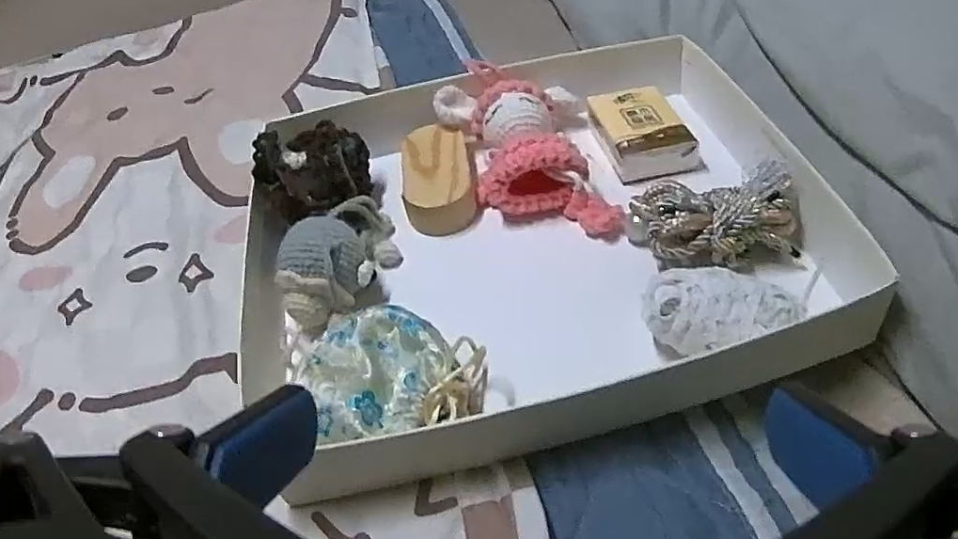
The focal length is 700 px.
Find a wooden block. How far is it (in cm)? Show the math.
Pixel: (438, 182)
Edge pixels: (402, 183), (475, 175)
Apparent size = √((475 − 402)² + (183 − 175)²) = 73 px
Physical size ≈ 4.7 cm
Depth = focal length × physical size / apparent size = 700 × 4.7 / 73 = 45.1 cm
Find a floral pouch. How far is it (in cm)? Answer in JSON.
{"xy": [383, 383], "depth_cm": 32.1}
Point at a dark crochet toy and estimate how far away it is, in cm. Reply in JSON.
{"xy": [311, 166], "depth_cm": 39.4}
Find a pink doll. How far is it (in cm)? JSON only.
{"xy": [533, 151], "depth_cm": 40.9}
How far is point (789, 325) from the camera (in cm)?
30.1
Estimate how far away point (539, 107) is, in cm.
45.2
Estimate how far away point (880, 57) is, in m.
0.364
